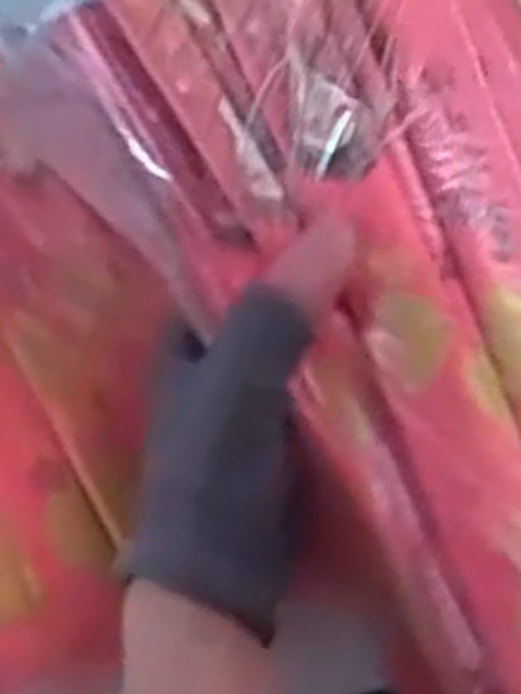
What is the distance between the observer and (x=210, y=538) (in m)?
0.362

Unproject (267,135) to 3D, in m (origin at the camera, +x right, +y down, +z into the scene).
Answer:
(0.002, -0.062, 0.386)

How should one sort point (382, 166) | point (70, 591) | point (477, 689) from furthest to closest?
point (70, 591) → point (382, 166) → point (477, 689)

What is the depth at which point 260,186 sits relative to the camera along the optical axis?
38.6 centimetres

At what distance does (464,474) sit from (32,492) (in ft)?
0.603

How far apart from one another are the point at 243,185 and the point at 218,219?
0.042 feet

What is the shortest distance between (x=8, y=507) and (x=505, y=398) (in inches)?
7.97

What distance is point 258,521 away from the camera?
36.5 centimetres

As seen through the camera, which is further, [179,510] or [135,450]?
[135,450]

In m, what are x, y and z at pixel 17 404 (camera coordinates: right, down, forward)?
(-0.091, 0.022, 0.484)

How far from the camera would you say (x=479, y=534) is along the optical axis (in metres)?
0.348

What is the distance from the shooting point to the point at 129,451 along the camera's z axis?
18.46 inches

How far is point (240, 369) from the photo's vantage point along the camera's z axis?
373mm

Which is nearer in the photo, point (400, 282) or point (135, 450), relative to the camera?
point (400, 282)

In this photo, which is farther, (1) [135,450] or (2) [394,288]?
(1) [135,450]

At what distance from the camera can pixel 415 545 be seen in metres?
0.355

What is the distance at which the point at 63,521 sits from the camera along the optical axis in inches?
18.13

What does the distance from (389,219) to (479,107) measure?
0.043 meters

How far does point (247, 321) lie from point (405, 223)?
5.4 centimetres

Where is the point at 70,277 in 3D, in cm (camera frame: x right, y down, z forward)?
(-7.3, -2.6, 50.0)

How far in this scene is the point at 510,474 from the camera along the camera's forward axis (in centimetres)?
34.9

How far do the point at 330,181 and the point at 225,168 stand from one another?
3.2cm

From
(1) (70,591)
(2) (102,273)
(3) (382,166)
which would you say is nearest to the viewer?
(3) (382,166)
